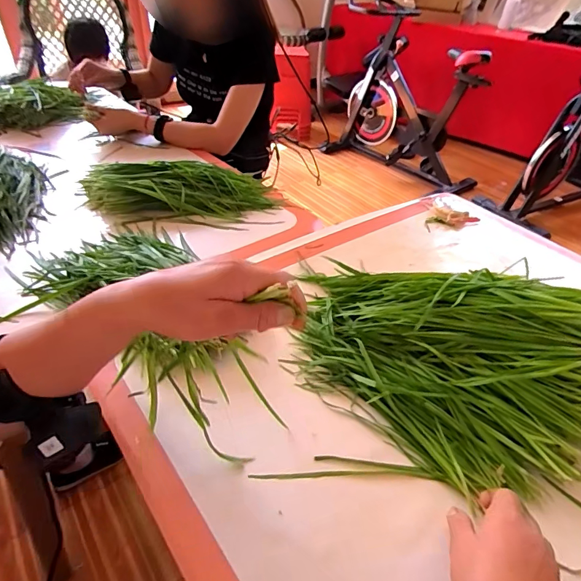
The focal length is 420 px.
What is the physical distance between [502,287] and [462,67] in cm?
215.9

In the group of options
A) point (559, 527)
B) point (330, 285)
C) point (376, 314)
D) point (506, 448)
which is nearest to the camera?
point (559, 527)

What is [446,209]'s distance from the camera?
32.26 inches

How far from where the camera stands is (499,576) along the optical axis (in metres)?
0.284

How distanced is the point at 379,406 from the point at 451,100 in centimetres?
232.3

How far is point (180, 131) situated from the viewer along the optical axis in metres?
1.019

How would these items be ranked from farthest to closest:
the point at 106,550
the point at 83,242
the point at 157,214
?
the point at 106,550 → the point at 157,214 → the point at 83,242

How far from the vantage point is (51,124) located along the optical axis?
1.059 metres

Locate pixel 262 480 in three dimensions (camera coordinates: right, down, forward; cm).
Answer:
(-2.7, 18.4, 41.1)

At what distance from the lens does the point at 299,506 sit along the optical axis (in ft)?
1.289

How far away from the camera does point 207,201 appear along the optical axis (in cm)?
78.5

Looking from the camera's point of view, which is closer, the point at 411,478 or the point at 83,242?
the point at 411,478

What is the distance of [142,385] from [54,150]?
2.420 feet

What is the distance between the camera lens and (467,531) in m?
0.332

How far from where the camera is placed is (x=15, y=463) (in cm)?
93.5

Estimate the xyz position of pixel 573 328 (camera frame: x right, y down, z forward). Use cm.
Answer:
(31.0, 4.1, 45.6)

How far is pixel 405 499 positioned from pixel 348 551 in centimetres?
7.3

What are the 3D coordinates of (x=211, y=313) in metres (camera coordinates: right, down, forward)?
(-0.053, 0.016, 0.288)

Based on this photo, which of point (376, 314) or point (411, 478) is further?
point (376, 314)

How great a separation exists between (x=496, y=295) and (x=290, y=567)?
360 mm

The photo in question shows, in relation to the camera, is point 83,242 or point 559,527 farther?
point 83,242

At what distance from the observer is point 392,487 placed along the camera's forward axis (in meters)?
0.406

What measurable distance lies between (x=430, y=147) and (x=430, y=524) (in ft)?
8.298
